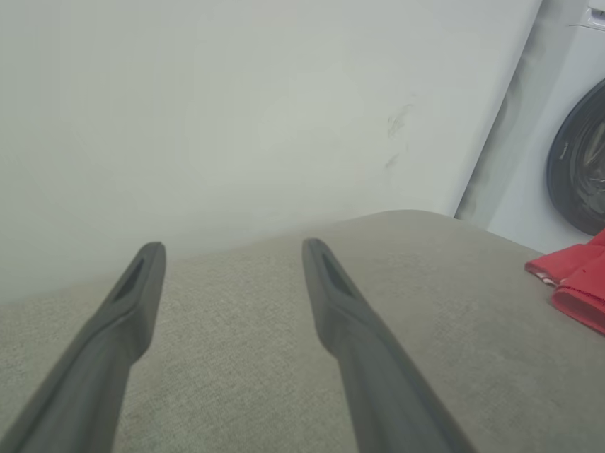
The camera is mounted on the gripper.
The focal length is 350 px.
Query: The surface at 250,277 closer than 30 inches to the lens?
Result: yes
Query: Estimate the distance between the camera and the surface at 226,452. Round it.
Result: 6 inches
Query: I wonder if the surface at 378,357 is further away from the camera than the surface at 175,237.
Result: no
